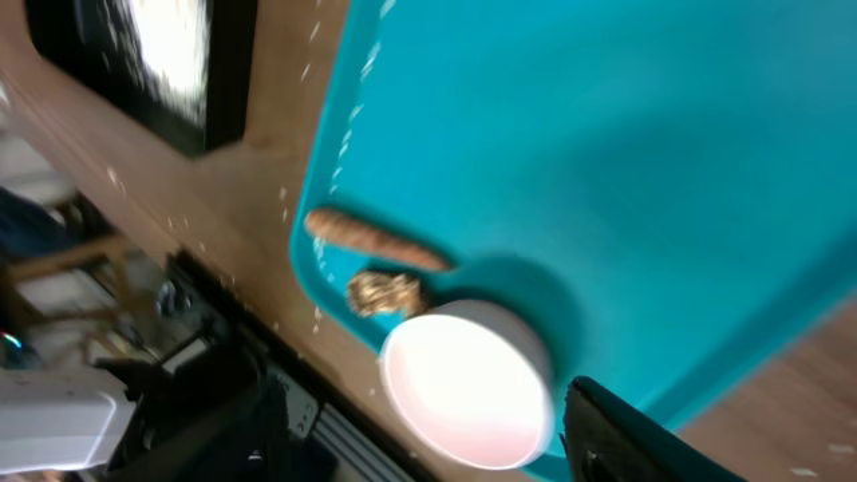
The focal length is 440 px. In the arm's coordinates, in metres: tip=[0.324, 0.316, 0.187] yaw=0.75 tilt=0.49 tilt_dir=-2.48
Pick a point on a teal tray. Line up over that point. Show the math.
Teal tray: pixel (603, 145)
Going straight down, the gripper lands at: (581, 190)
Error right in the image ≈ 0.008 m
Error up in the image ≈ 0.027 m
Image right, in the arm's axes = (cos(yaw), sin(yaw)) = (cos(0.75), sin(0.75)) = (0.732, 0.682)
Image up, in the arm's axes = (-sin(yaw), cos(yaw)) = (-0.682, 0.732)
Move = error right · image right + error up · image up = 0.008 · (0.732, 0.682) + 0.027 · (-0.682, 0.732) = (-0.013, 0.025) m
New position = tip + move = (0.324, 0.316) + (-0.013, 0.025) = (0.311, 0.341) m
Length of the move = √((-0.013)² + 0.025²) = 0.028 m
Already lined up (within 0.02 m)? 0.028 ≥ 0.02, so no
